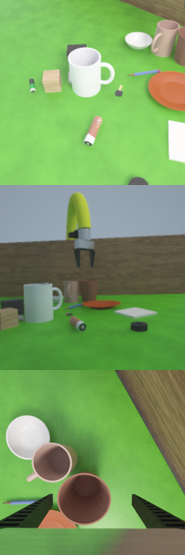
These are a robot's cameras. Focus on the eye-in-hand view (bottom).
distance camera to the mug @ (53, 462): 11.8 inches
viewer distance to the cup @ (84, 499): 11.7 inches
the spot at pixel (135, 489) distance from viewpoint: 12.4 inches
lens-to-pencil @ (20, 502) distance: 12.0 inches
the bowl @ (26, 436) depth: 11.6 inches
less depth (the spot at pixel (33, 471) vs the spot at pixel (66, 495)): the spot at pixel (66, 495)
